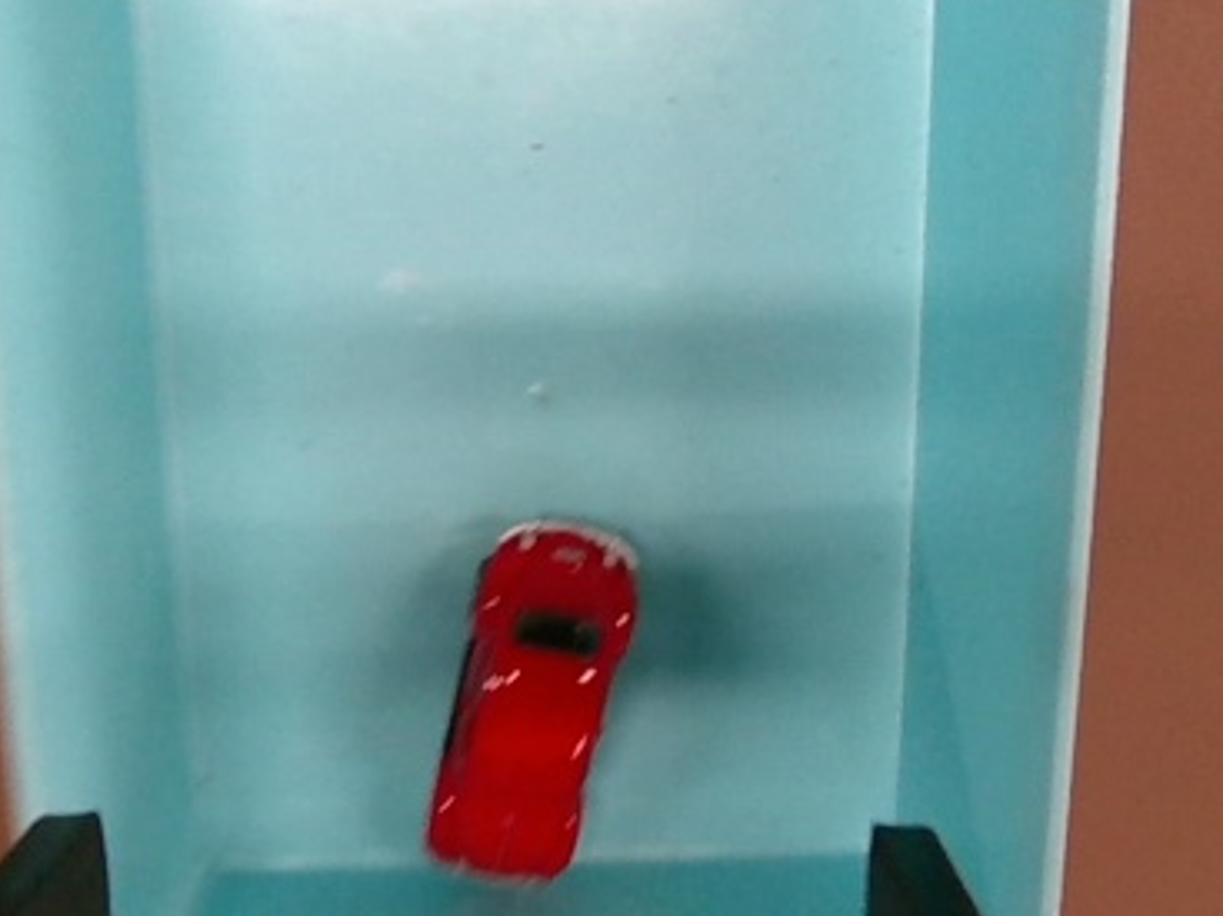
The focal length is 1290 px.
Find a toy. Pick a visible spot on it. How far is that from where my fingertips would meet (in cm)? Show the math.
Where the fingertips would meet: at (499, 857), depth ≈ 16.4 cm
Toy: at (538, 701), depth ≈ 34.1 cm
Forward = object depth − fingertip depth = 34.1 − 16.4 = 17.7 cm
Right of the fingertips ≈ -0.1 cm
Down from the fingertips ≈ 2.3 cm
Distance = √(forward² + right² + down²) = √(17.7² + (-0.1)² + 2.3²) = 17.8 cm
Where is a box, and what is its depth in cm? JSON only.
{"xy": [1018, 251], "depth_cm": 31.3}
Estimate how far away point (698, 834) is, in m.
0.41
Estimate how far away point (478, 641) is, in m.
0.36
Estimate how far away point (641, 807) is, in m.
0.41
